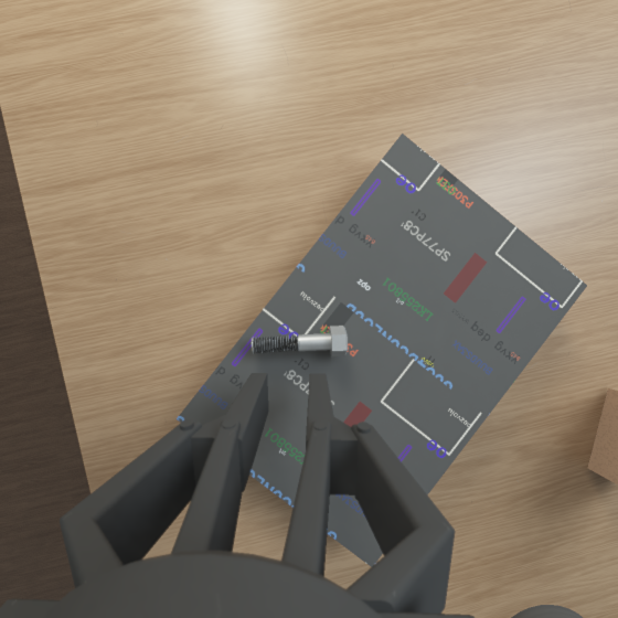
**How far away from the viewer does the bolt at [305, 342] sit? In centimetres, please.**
~16.4cm

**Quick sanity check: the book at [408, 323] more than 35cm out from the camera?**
no

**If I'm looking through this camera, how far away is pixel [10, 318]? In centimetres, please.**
~86.3cm

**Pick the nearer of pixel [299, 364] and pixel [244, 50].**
pixel [299, 364]

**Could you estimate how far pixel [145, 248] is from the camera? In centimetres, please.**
~20.4cm

